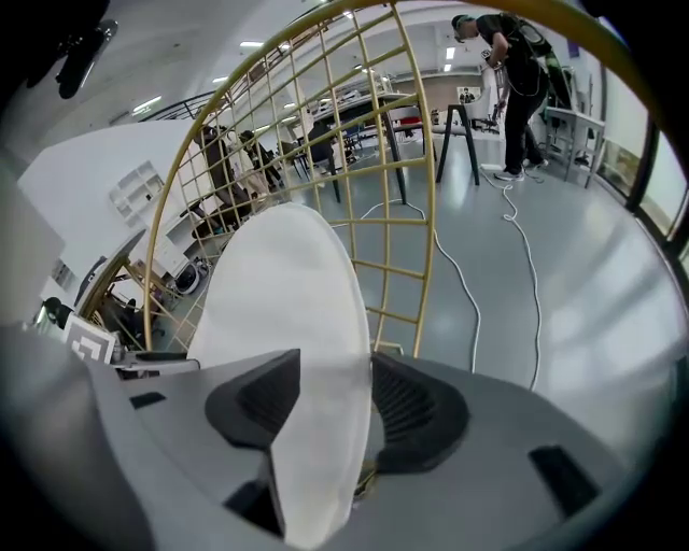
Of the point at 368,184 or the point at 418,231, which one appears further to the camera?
the point at 368,184

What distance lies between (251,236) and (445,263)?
73.0cm

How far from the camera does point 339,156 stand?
7.358ft

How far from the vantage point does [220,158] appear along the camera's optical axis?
91.3 centimetres

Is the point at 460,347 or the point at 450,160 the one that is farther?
the point at 450,160

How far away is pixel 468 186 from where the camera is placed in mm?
952

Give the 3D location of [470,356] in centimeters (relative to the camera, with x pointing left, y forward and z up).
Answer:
(-41.6, 38.5, -25.2)

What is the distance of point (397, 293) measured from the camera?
63.1 centimetres

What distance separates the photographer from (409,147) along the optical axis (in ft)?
7.022

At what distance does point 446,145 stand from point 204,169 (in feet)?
12.070

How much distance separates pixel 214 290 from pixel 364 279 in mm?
646

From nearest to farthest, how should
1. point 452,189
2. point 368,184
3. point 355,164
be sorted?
1. point 452,189
2. point 368,184
3. point 355,164

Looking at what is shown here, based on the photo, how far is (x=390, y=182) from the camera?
1376 millimetres

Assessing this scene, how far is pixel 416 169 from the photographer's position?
1.425 metres

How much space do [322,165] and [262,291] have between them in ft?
9.552

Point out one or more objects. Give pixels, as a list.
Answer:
- white cable [528, 249]
- cushion [281, 313]

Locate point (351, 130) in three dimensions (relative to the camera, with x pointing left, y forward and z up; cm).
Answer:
(-30.8, 263.0, 291.6)

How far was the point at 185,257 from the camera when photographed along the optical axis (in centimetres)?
209.3
